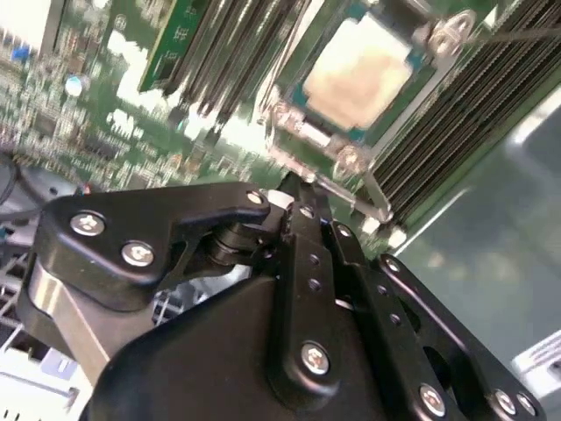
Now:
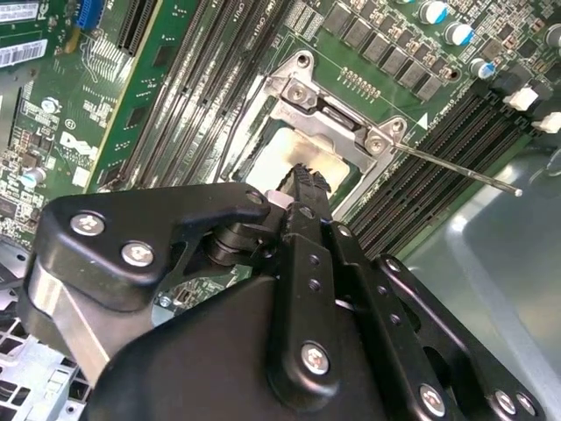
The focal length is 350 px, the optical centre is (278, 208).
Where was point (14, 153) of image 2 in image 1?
[58, 60]
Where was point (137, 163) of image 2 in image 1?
[188, 67]
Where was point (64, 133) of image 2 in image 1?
[113, 34]
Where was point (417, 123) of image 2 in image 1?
[484, 19]
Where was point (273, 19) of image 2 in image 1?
out of view
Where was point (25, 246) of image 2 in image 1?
[62, 174]
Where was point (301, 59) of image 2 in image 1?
out of view
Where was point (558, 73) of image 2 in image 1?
out of view
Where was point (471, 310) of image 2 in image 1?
[547, 208]
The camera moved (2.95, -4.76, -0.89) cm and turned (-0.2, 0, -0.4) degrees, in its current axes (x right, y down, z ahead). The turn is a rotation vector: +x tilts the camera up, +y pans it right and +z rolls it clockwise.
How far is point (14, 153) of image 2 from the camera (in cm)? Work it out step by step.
Match in image 1: (58, 60)
Lens distortion: small
With the camera's turn undone = (58, 60) rotated by (0.2, 0, 0.4) degrees = (59, 57)
Disparity in y = 57 - 153 = -96 px
Pixels from centre = 57 - 208 = -151 px
Depth = (focal length * move down - pixels from centre * move ahead) / disparity = (350 * (-4.76) - (-151) * (-0.89)) / (-96) = (-1666 - 134.39) / (-96) = -1800.39 / (-96) = 18.8 cm
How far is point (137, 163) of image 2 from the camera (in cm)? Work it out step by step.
Match in image 1: (188, 67)
Lens distortion: small
With the camera's turn undone = (188, 67) rotated by (0.2, 0, 0.4) degrees = (189, 65)
Disparity in y = 65 - 163 = -98 px
Pixels from centre = 65 - 208 = -143 px
Depth = (focal length * move down - pixels from centre * move ahead) / disparity = (350 * (-4.76) - (-143) * (-0.89)) / (-98) = (-1666 - 127.27) / (-98) = -1793.27 / (-98) = 18.3 cm
